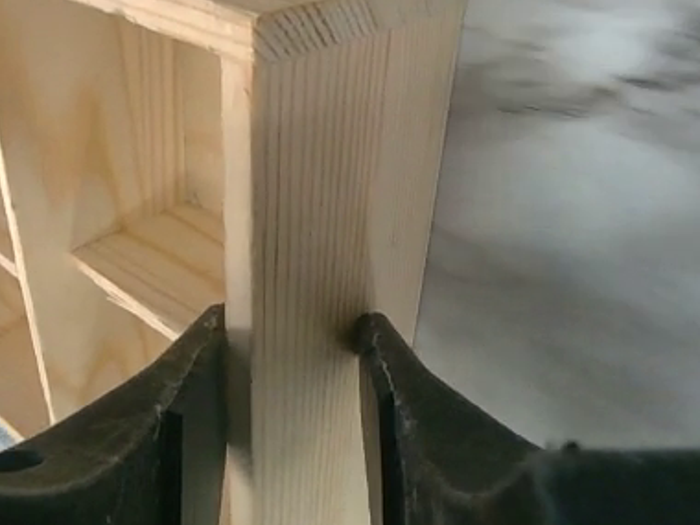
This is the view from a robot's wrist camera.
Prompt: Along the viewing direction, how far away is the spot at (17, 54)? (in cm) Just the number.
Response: 14.9

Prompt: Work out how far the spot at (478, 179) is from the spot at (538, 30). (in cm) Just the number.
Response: 3.2

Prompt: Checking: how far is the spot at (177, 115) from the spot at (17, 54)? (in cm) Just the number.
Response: 4.4

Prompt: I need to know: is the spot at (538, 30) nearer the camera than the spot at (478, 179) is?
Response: yes

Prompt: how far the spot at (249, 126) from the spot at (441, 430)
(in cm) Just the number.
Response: 4.9

